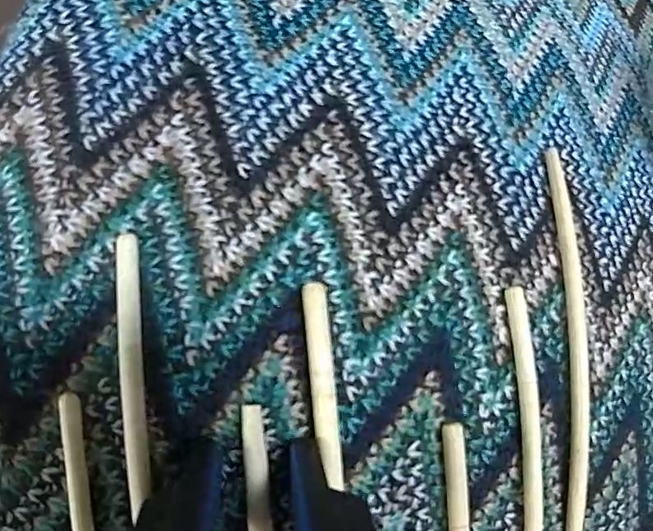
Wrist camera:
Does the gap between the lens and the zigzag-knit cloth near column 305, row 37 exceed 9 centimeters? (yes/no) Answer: yes
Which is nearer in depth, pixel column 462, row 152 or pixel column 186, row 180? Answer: pixel column 186, row 180
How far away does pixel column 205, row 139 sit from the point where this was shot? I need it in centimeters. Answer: 13 centimeters
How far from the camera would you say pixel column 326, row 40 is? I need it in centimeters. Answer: 15 centimeters
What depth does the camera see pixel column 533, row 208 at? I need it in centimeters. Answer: 15 centimeters
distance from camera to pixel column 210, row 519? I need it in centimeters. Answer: 8 centimeters
